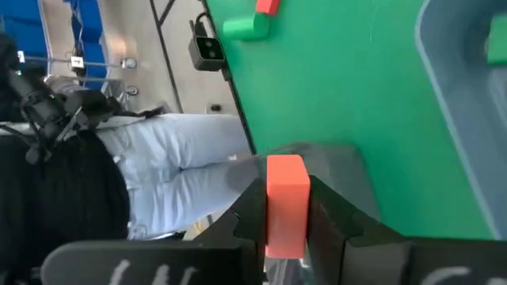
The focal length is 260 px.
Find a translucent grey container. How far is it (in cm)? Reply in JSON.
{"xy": [469, 82], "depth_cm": 18.2}
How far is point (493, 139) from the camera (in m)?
0.179
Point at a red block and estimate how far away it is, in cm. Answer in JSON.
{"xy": [287, 179], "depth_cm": 9.2}
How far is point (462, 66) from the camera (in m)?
0.179
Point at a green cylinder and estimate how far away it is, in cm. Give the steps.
Position in the image: (247, 28)
Edge pixels: (245, 16), (245, 39)
Size in pixels = 39 - 16 = 23 px
Actual size ≈ 2.8 cm
Depth = focal length × actual size / size in pixels = 260 × 2.8 / 23 = 31.7 cm
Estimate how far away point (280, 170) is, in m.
0.100
